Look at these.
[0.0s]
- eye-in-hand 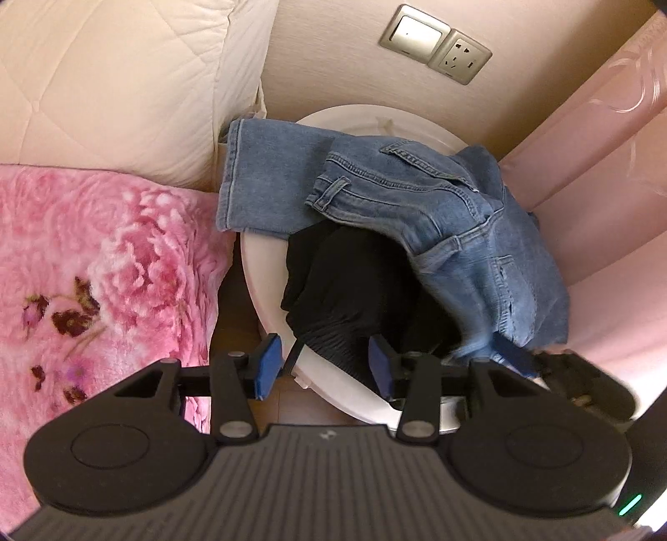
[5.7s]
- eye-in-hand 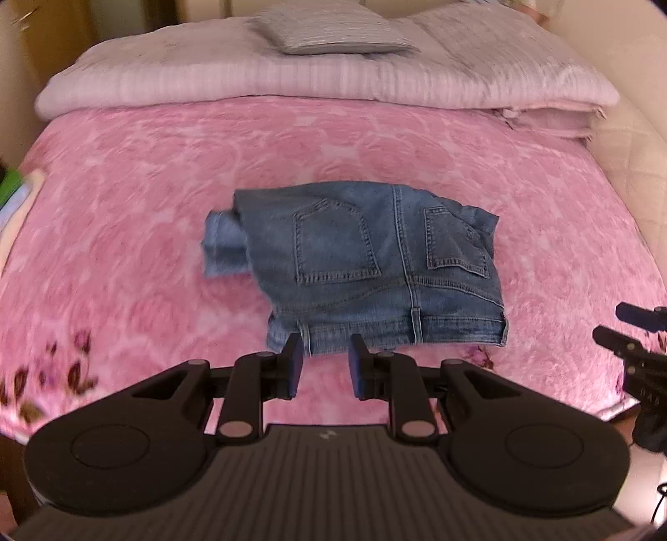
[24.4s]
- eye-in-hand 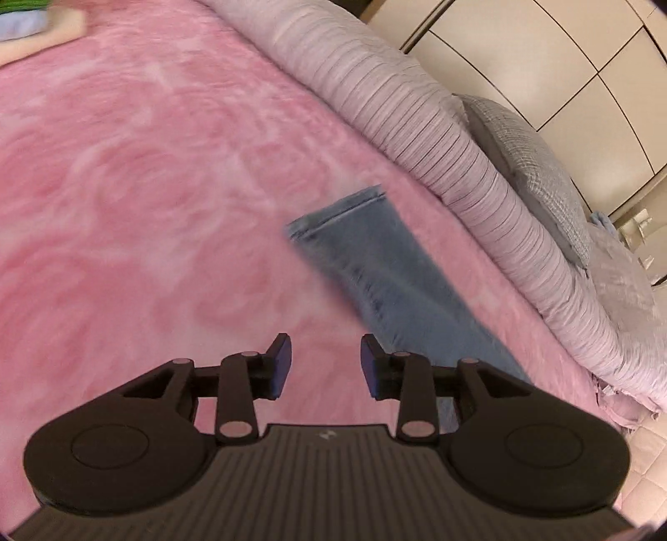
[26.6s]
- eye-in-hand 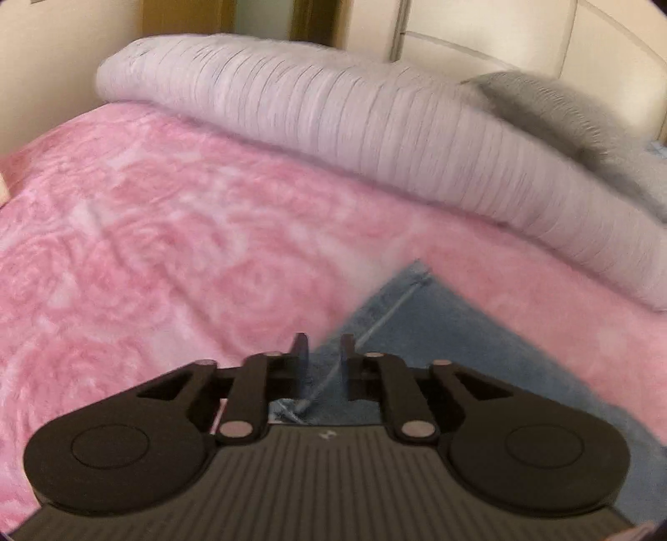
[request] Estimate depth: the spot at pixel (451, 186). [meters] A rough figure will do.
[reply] Approx. 0.32 m.
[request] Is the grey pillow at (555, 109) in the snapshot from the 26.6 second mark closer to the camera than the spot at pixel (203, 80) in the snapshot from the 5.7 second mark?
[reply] Yes.
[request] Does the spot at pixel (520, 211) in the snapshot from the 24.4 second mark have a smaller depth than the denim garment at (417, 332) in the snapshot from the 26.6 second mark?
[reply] No.
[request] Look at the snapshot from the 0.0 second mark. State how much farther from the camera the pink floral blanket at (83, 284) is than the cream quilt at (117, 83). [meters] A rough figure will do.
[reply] Approx. 0.04 m.
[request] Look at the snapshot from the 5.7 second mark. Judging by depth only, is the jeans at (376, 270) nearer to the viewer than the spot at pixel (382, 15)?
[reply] Yes.
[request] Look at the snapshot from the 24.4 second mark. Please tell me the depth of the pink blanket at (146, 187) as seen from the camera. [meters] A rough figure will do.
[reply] Approx. 0.22 m.
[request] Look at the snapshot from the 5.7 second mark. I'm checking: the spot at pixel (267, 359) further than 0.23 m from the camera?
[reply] No.
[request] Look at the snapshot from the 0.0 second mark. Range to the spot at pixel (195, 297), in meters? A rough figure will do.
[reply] Approx. 0.37 m.
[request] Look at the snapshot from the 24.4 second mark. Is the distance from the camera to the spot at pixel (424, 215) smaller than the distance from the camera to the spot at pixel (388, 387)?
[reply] No.
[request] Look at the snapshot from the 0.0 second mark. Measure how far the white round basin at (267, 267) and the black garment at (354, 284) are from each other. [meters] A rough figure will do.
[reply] Approx. 0.09 m.
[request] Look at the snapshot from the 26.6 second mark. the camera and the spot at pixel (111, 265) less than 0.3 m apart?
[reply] Yes.
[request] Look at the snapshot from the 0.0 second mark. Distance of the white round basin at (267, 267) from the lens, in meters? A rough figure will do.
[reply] Approx. 0.31 m.
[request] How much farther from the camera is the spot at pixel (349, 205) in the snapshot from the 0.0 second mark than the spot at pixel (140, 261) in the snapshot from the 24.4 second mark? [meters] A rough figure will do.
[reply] 0.12 m.
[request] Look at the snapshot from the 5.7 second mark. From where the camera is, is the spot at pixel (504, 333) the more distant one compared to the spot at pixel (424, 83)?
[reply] No.
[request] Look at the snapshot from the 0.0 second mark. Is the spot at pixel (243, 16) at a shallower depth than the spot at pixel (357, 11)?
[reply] Yes.
